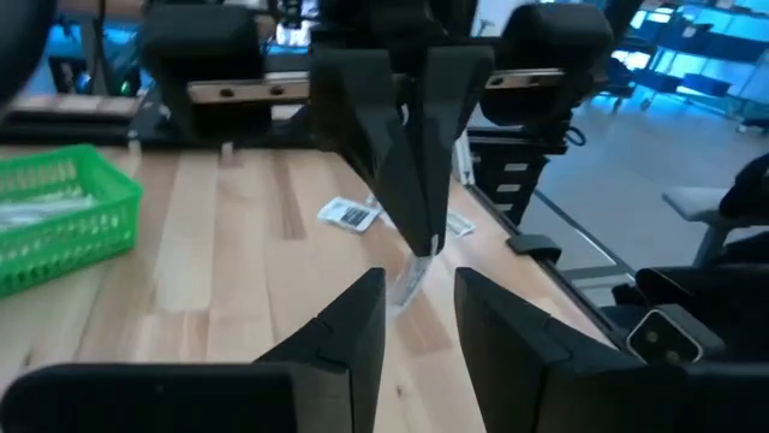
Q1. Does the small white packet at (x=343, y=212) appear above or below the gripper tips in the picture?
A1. Above.

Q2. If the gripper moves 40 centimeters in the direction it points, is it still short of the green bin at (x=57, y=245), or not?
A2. No.

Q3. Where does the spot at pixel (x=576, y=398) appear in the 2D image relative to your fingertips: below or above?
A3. Below.

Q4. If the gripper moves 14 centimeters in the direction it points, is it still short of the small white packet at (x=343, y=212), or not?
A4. Yes.

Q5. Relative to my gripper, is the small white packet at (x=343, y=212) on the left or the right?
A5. Left.

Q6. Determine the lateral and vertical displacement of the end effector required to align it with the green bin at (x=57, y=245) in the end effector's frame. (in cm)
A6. Left: 25.7 centimeters, then down: 6.1 centimeters.

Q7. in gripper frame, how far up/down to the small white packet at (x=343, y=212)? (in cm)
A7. Down: 8.7 centimeters.

